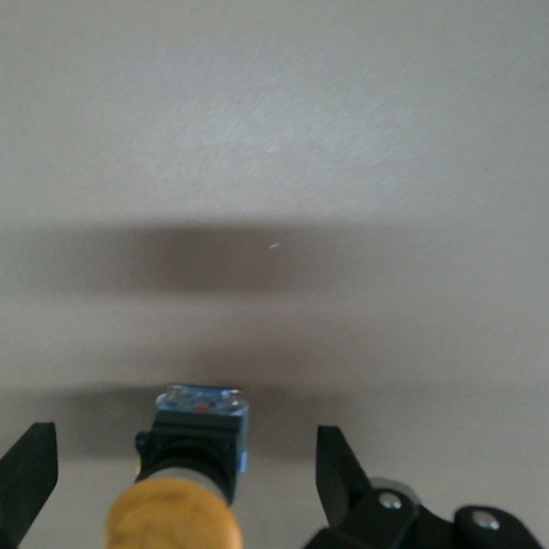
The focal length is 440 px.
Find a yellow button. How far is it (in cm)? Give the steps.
Position in the image: (162, 514)
Edges: (109, 513), (231, 513)
Size in the image = 231 - 109 = 122 px
Real size ~ 3.3 cm
Distance from the camera = focal length * real size / size in the image = 440 * 3.3 / 122 = 11.9 cm
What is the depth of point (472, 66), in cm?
16.6
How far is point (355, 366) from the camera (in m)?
0.187
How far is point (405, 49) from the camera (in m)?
0.167
